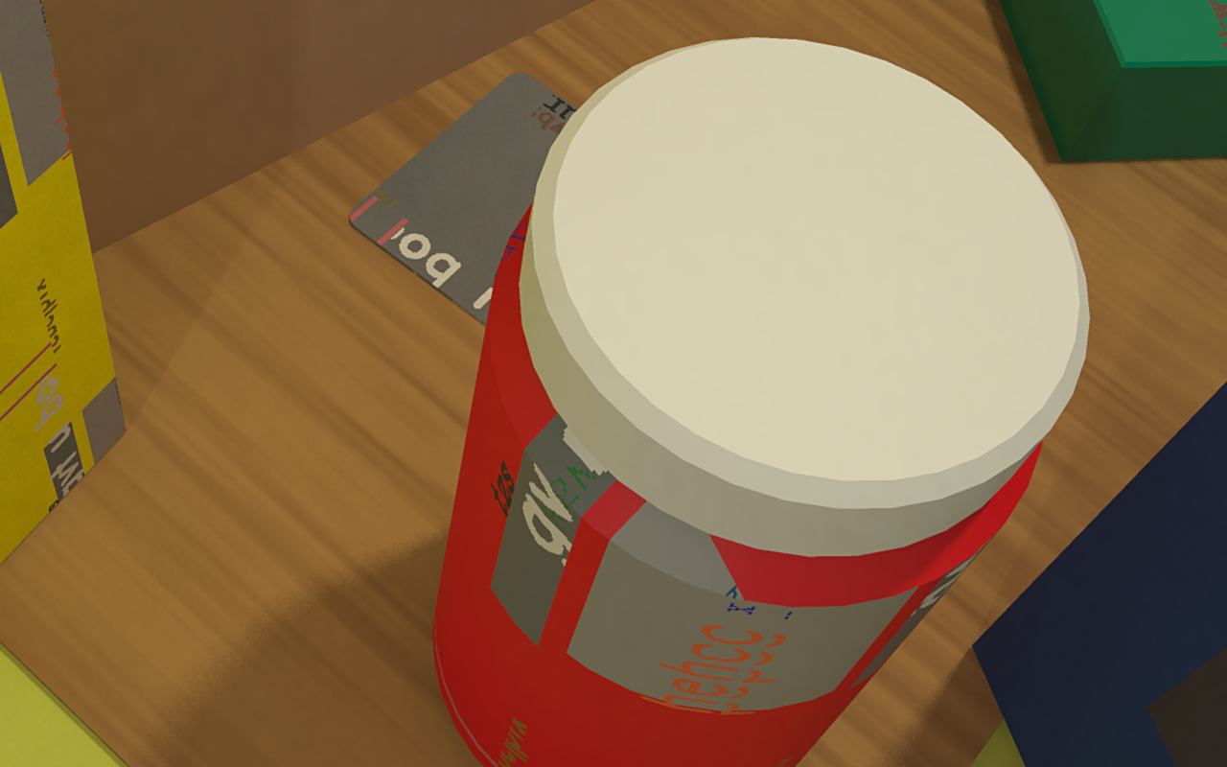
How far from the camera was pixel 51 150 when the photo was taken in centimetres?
20.2

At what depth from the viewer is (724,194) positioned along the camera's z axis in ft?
0.547

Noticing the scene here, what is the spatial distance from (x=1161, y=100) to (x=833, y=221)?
0.188 m

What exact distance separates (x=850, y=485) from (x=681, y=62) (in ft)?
0.177

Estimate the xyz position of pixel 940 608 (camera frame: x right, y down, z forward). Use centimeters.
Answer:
(5.8, 4.0, 27.9)

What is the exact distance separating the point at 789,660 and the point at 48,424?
127 millimetres

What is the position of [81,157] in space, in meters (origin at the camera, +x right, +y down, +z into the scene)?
(-0.090, -0.038, 0.266)

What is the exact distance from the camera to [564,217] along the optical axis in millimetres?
162

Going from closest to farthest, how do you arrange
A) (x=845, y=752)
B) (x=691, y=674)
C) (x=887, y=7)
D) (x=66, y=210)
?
(x=691, y=674) < (x=66, y=210) < (x=845, y=752) < (x=887, y=7)

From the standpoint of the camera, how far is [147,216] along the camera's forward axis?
0.290m

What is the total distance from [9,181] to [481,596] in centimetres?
8.0

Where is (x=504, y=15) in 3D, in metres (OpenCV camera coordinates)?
(-0.022, -0.075, 0.322)

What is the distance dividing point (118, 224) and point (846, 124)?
0.529 feet

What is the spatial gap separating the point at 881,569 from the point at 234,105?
167 mm

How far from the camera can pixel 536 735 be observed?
219 millimetres

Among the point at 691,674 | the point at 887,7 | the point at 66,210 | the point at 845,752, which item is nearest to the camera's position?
the point at 691,674

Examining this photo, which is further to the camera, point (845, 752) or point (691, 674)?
point (845, 752)

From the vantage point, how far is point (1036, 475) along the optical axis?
0.976 feet

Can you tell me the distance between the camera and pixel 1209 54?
1.048 ft

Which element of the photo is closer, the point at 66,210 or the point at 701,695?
the point at 701,695

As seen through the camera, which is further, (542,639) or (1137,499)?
(1137,499)

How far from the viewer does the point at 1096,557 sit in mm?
234

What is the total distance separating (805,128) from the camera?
0.569ft
